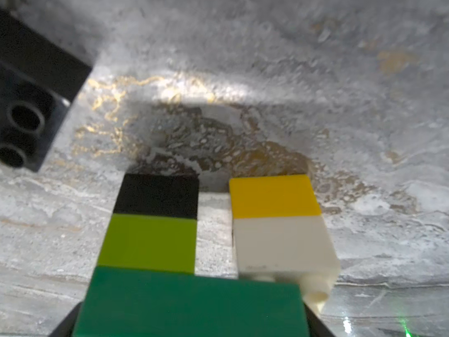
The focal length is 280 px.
After trading the spots of the giraffe and the yellow-and-white leg @ (280, 224), which way would the yellow-and-white leg @ (280, 224) have moved in the picture, left or right?
Answer:
Left
If you rotated this photo by 180 degrees, would the giraffe be the lower of the two, compared with the black-and-lime leg @ (151, 224)?
Answer:
No
Which would be the incorrect pick if the instruction was 'take the one on the right in this view', the yellow-and-white leg @ (280, 224) or the black-and-lime leg @ (151, 224)?
Answer:
The black-and-lime leg
Would the test x > width / 2 evaluate to true for the black-and-lime leg @ (151, 224)?
Answer:
No
